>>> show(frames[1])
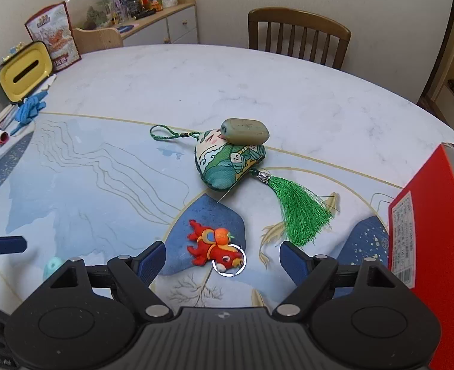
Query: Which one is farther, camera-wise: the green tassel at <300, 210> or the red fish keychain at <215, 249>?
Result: the green tassel
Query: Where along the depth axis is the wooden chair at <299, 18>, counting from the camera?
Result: ~71.7 centimetres
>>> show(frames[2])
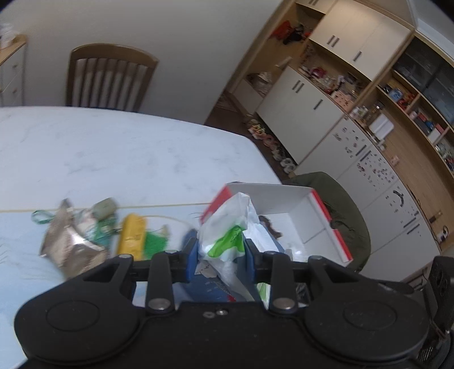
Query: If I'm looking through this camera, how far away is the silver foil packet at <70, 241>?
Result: ~20.8 centimetres
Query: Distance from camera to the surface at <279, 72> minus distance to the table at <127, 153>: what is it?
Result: ~194.3 centimetres
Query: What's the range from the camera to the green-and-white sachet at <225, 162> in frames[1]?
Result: ~19.9 centimetres
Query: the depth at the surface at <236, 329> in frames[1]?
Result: ~4.8 centimetres
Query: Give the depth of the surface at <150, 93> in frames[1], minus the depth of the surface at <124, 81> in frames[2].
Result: -55.0 centimetres
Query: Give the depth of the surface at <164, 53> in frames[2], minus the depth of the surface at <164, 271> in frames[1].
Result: 74.9 centimetres
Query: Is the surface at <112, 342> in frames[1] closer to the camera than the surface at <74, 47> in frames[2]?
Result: yes
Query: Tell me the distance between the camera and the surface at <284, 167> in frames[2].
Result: ~234.5 centimetres
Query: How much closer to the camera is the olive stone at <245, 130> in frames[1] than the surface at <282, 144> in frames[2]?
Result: 224.7 centimetres
